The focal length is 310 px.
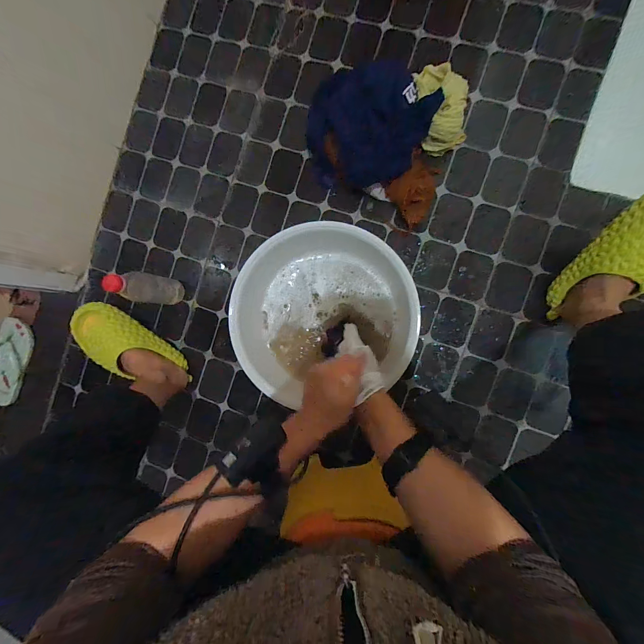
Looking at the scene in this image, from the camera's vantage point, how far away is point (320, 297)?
2.035ft

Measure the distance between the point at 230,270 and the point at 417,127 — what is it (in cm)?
47.0

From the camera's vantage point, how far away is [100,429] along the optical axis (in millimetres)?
791

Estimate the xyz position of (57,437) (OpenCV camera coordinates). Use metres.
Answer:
(-0.644, 0.282, 0.748)

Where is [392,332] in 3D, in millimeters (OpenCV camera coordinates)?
(136, 21, 588)

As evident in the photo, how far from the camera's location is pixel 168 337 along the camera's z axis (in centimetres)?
70.8

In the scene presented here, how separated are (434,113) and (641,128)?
588mm

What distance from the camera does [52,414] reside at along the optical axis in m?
0.750

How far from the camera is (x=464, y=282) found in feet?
2.016

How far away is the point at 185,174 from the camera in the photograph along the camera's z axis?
2.304ft

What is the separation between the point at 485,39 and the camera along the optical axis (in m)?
0.613

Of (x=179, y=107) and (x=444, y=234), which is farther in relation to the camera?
(x=179, y=107)

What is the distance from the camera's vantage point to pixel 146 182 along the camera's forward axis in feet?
2.343

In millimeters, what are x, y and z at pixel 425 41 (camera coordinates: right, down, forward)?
(208, -565, 618)

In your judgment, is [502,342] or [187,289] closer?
[502,342]

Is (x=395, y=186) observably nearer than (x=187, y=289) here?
Yes

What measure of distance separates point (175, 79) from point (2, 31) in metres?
0.280

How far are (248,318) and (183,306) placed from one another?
205 mm

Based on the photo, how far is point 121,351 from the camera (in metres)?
0.620

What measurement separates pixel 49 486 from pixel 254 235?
774mm

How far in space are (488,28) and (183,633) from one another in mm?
966
